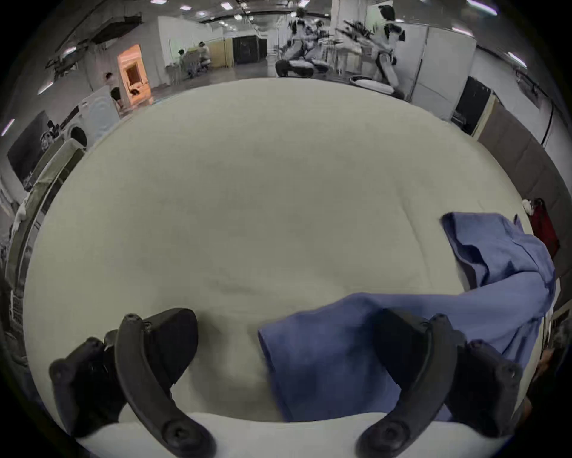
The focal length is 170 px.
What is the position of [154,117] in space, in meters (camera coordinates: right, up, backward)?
(-0.325, 0.276, -0.274)

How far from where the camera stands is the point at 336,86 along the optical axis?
0.39m

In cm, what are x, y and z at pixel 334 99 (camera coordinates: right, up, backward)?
(10.4, 28.0, -28.8)

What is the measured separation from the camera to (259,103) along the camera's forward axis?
0.830 feet

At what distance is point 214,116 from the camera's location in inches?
8.89

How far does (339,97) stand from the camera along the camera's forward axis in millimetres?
301

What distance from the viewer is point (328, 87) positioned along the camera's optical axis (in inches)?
14.19

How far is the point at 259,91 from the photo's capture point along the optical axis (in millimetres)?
307

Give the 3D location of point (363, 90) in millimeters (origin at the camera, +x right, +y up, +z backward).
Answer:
(258, 463, -404)

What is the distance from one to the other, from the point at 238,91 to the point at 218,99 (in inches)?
2.56

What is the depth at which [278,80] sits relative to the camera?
40.3 cm

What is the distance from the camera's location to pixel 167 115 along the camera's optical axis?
10.38 inches

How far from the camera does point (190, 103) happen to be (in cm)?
29.5
